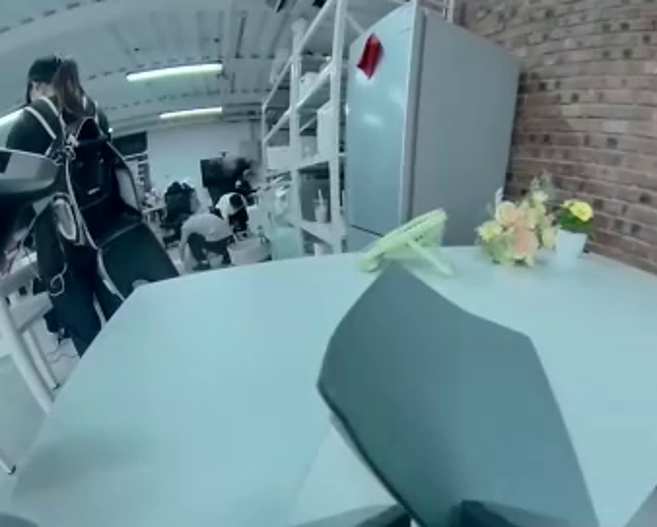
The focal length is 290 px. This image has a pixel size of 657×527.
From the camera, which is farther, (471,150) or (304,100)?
(304,100)

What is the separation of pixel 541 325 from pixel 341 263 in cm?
36.4

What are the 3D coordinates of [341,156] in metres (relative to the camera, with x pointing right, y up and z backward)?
(0.044, 0.520, -1.507)

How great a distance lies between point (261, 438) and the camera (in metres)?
0.18

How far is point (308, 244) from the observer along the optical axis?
2498mm

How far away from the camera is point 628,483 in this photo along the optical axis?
78 millimetres

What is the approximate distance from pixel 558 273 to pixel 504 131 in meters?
0.91

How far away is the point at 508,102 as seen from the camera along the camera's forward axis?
1100mm

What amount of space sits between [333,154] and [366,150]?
0.27m

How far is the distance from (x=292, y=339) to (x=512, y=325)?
24.5 cm

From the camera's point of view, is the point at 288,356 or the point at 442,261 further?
the point at 442,261

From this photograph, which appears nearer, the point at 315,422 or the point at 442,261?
the point at 315,422

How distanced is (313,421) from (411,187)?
100.0 centimetres

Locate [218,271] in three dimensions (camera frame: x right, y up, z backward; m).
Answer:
(-0.202, -0.009, -0.576)

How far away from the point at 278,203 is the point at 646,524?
11.139ft

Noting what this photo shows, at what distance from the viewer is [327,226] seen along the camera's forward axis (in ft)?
6.56

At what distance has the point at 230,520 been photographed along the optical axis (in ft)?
0.40

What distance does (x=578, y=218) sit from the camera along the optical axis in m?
0.61

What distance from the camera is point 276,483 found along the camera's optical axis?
0.461ft

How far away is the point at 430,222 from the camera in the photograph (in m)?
0.44

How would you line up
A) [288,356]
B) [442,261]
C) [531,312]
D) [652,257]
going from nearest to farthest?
[288,356] → [531,312] → [442,261] → [652,257]

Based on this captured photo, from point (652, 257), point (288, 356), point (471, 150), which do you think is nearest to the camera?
point (288, 356)

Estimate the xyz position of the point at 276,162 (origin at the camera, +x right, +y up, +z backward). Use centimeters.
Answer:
(-49.9, 94.5, -297.5)
